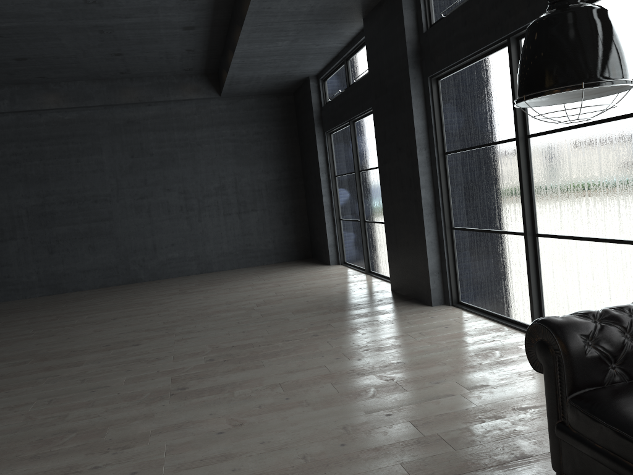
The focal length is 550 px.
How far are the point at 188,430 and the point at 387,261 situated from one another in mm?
5399

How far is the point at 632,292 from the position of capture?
388 cm

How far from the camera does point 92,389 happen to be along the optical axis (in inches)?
192

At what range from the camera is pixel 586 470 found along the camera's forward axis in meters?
2.44

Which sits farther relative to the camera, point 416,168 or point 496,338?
point 416,168

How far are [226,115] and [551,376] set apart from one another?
417 inches

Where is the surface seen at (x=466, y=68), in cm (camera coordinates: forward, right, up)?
(565, 155, 169)

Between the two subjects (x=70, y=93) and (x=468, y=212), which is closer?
(x=468, y=212)

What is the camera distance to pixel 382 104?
7297 mm

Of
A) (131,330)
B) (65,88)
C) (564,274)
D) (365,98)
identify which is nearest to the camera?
(564,274)

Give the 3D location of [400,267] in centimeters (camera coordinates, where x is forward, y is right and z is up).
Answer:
(741, 113, -48)

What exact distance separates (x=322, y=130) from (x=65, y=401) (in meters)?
7.59

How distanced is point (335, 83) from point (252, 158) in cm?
301

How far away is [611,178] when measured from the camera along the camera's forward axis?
3.94 meters

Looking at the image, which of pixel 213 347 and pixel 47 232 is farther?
pixel 47 232

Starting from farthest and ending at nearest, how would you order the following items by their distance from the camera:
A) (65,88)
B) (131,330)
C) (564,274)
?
1. (65,88)
2. (131,330)
3. (564,274)

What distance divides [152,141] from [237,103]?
2.04m

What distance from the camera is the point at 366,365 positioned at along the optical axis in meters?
4.68

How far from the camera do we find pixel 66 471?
3334mm

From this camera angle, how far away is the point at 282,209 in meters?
12.6

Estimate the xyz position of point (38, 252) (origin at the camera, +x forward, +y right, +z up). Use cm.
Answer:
(1140, -579, -43)

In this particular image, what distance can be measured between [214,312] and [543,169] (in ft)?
15.9

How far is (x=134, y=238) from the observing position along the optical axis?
11833mm
